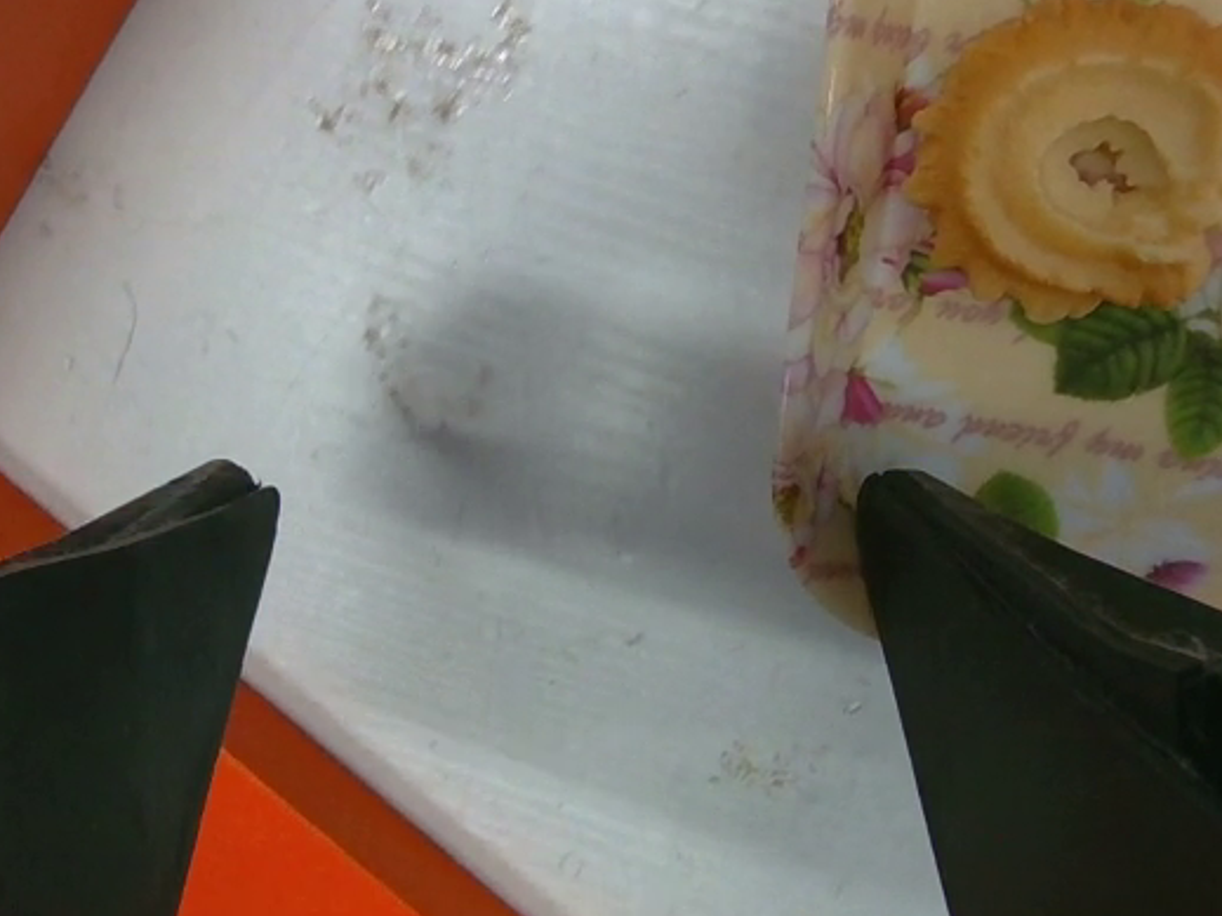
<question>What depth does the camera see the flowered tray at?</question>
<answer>about 128 mm</answer>
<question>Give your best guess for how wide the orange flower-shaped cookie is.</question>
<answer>about 37 mm</answer>
